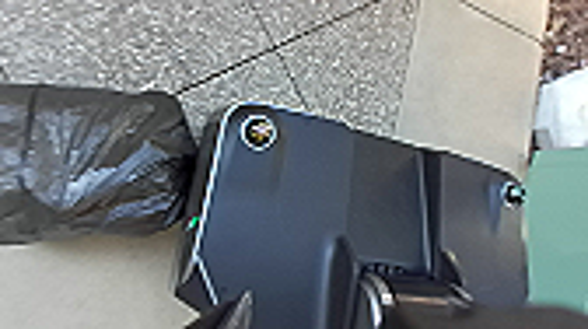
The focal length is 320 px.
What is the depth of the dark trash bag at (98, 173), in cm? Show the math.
Actual size ≈ 21.5 cm
Endpoints: (98, 92), (98, 229)
Apparent size = 229 - 92 = 137 px
Depth = focal length · actual size / apparent size = 320 · 21.5 / 137 = 50.2 cm
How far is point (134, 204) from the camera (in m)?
0.505
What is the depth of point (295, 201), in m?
0.497
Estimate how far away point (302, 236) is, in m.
0.493
